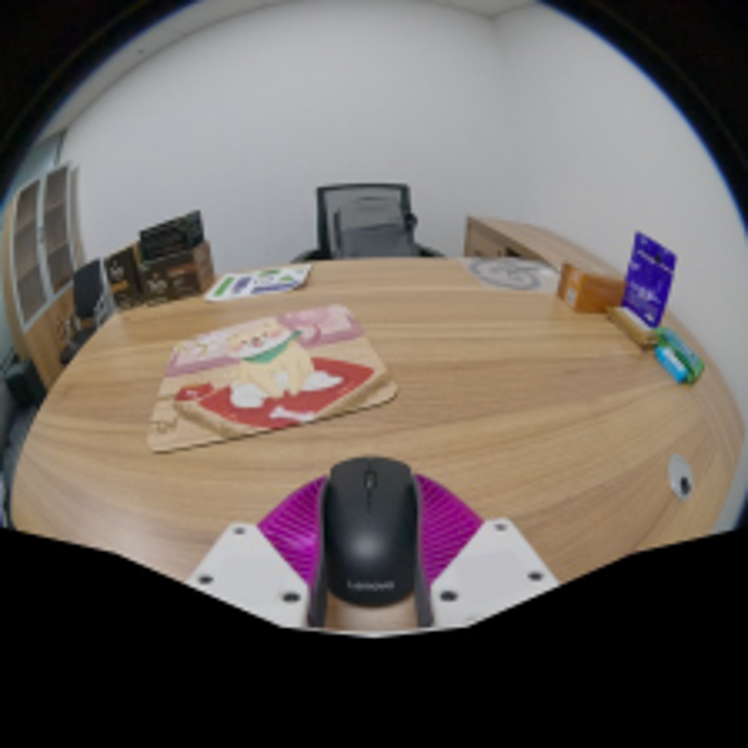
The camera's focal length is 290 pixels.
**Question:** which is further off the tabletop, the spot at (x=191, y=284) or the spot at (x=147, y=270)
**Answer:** the spot at (x=147, y=270)

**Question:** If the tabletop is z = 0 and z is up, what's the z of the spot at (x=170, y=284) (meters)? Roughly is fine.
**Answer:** 0.04 m

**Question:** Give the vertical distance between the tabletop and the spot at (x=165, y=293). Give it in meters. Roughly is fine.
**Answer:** 0.02 m

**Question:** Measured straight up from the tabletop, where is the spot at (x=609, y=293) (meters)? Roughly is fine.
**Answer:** 0.05 m

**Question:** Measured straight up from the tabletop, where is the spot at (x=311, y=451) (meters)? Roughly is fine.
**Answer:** 0.00 m

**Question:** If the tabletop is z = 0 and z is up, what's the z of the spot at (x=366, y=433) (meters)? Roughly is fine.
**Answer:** 0.00 m

